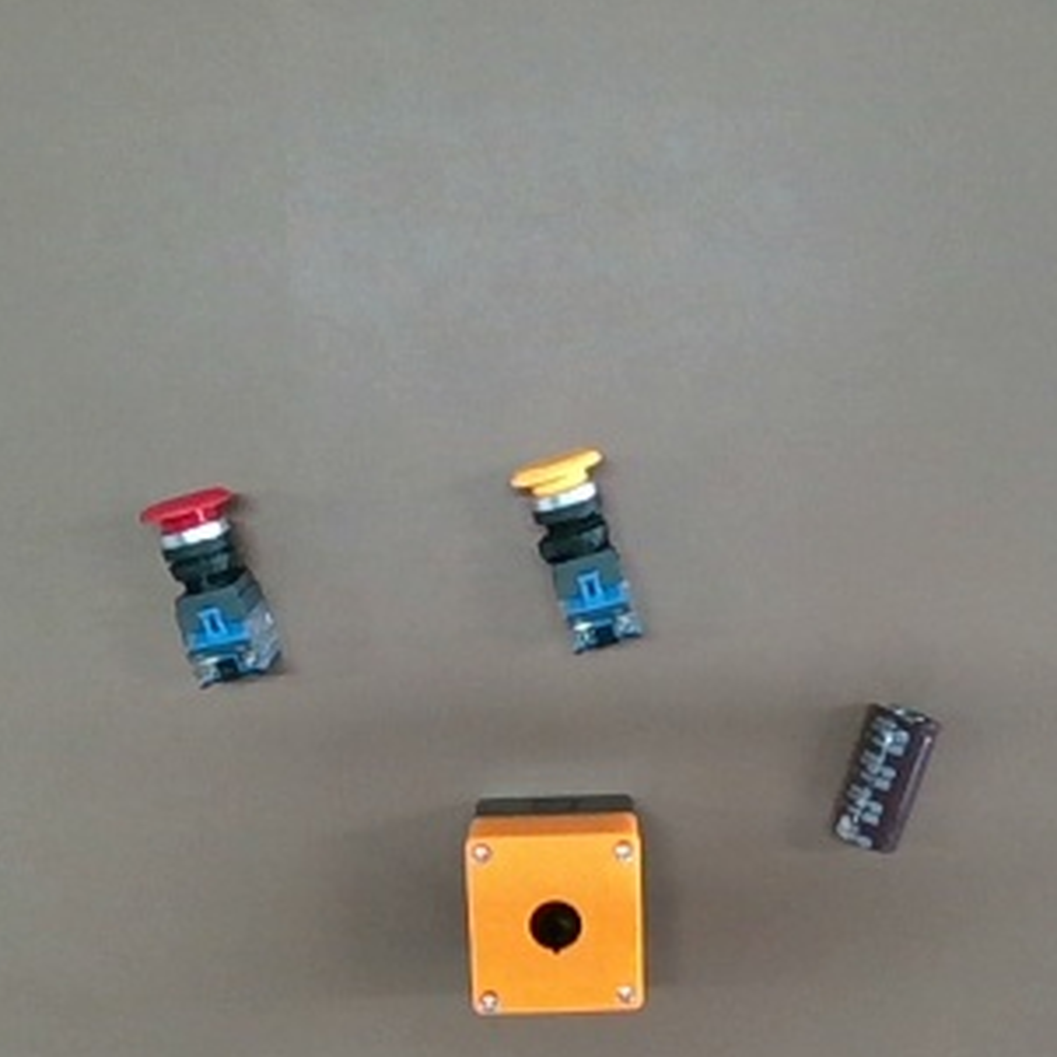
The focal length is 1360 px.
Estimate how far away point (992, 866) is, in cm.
62.9
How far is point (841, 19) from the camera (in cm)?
55.0
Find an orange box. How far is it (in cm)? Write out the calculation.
Pixel: (551, 866)
Opposite edges: (470, 904), (642, 904)
Apparent span = 642 − 470 = 172 px
Real span ≈ 7.1 cm
Depth = focal length × real span ÷ apparent span = 1360 × 7.1 ÷ 172 = 56.1 cm
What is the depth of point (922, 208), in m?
0.567
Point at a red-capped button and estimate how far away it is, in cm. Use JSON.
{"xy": [187, 512], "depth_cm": 55.4}
